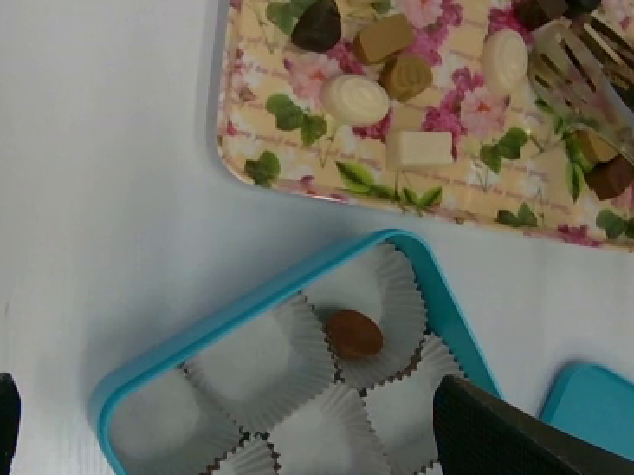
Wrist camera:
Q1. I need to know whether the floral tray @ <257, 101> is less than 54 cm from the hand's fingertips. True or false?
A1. true

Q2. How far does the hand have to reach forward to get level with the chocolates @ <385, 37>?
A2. approximately 266 mm

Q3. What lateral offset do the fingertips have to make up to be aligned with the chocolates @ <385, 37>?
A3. right 84 mm

